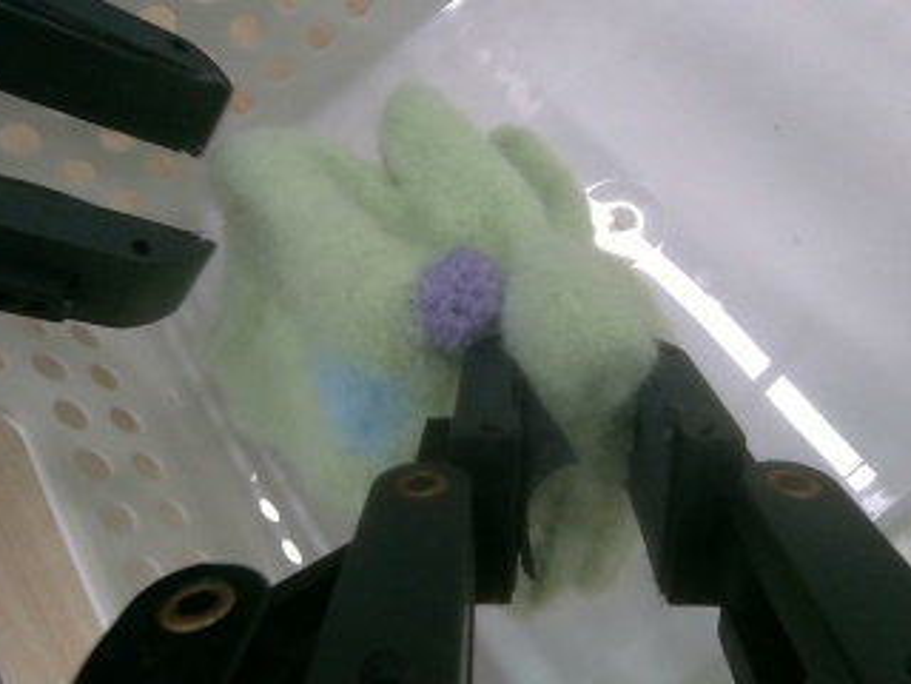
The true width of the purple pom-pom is 14 mm.
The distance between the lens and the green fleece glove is 90 mm.
